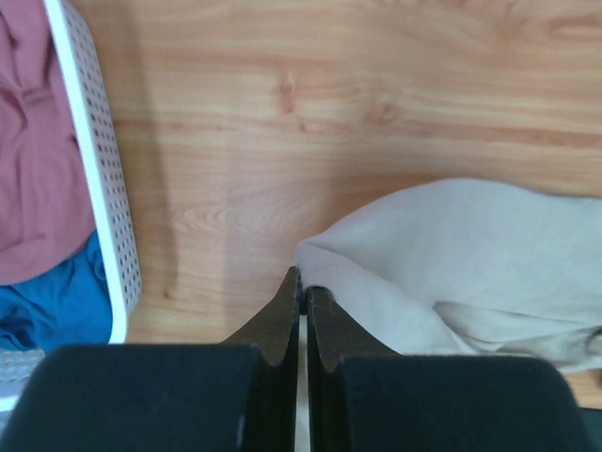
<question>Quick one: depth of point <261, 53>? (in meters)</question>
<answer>0.323 meters</answer>
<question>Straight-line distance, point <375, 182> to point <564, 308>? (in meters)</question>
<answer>0.216 meters</answer>
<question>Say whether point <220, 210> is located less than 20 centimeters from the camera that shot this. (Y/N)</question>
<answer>N</answer>
